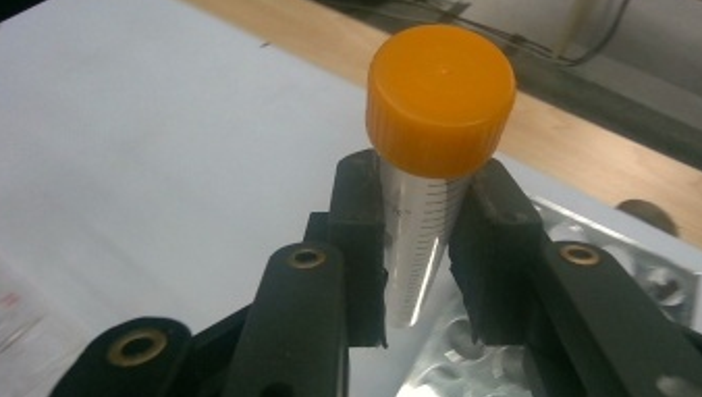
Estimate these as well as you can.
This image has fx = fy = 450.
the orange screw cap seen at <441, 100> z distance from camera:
5.4 centimetres
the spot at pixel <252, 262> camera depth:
28.8 centimetres
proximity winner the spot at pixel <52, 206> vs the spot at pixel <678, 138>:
the spot at pixel <52, 206>
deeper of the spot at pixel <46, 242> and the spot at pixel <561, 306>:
the spot at pixel <46, 242>
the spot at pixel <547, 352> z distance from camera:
6.8 centimetres
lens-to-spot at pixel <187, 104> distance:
36.5 centimetres
